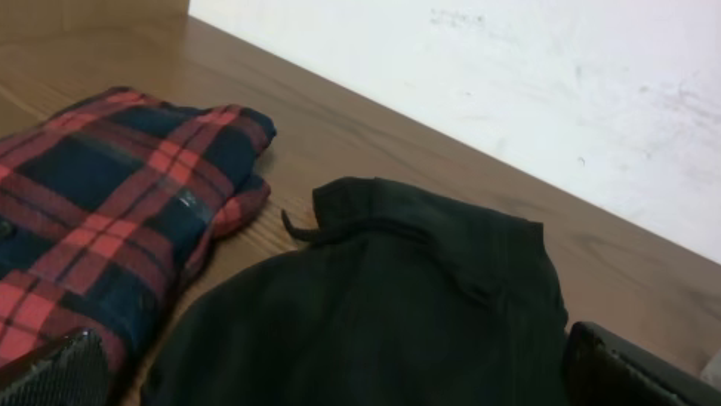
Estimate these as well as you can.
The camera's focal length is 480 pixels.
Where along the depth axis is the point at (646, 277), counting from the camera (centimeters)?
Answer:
The camera is 49.7 centimeters from the point at (646, 277).
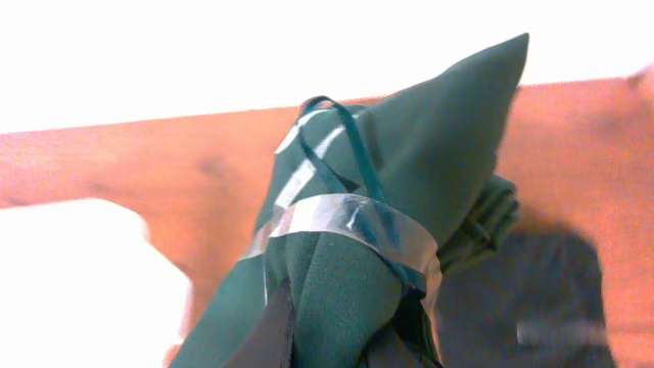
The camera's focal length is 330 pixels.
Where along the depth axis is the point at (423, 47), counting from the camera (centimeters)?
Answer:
The camera is 38.7 centimeters from the point at (423, 47).
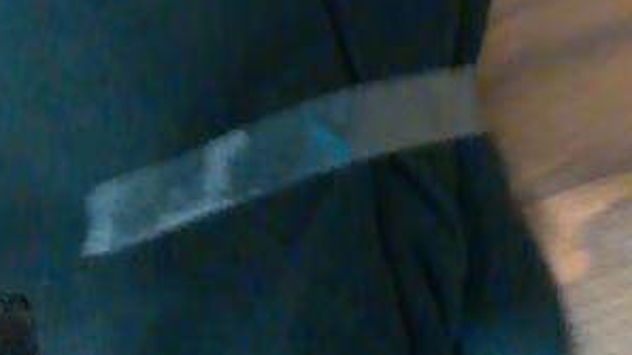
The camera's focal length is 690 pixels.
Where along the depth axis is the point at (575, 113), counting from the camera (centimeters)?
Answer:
The camera is 14.7 centimeters from the point at (575, 113).
